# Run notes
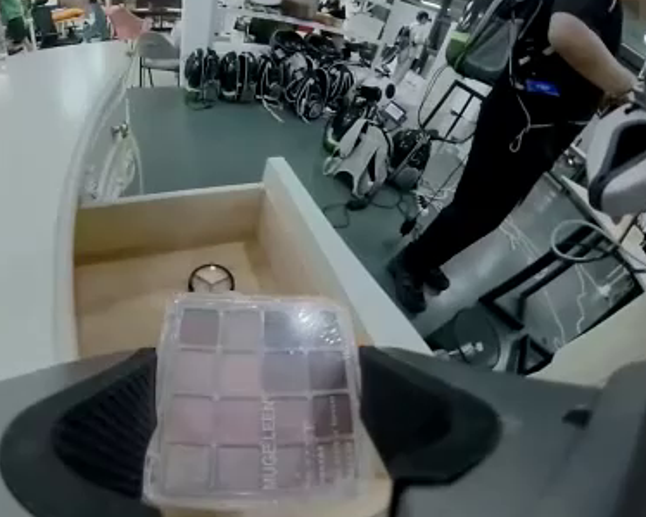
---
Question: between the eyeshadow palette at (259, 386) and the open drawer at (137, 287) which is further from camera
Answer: open drawer

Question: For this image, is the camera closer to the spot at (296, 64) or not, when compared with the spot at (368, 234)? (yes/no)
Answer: No.

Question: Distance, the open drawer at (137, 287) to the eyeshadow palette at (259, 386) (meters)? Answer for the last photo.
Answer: 0.23

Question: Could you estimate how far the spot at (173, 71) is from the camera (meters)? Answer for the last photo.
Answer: 1.85

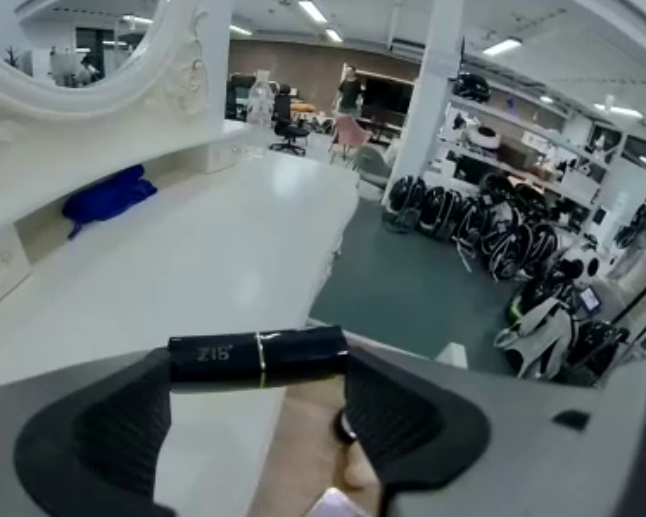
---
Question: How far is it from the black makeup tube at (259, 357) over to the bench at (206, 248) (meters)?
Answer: 0.26

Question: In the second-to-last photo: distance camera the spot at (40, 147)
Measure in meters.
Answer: 0.13

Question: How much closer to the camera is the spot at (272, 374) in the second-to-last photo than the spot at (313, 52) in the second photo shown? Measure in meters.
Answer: 4.15

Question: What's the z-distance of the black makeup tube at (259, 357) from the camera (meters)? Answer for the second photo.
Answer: 0.09

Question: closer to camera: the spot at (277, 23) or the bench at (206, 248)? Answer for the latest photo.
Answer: bench at (206, 248)

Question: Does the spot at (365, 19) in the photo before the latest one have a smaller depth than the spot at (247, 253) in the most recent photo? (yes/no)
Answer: No.

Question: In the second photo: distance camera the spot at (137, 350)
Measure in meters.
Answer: 0.18

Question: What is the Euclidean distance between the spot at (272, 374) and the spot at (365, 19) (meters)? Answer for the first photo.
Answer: 3.61

